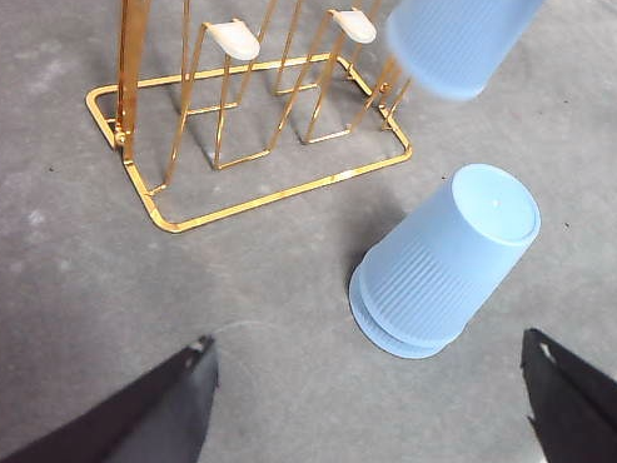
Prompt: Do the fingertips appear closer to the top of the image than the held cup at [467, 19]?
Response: No.

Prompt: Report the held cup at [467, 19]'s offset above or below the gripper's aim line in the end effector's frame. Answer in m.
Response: Shift 0.062 m up.

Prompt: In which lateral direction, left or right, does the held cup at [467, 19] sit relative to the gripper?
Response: Going by the photo, right.

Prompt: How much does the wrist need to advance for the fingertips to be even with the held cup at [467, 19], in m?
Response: Looks like 0.194 m.

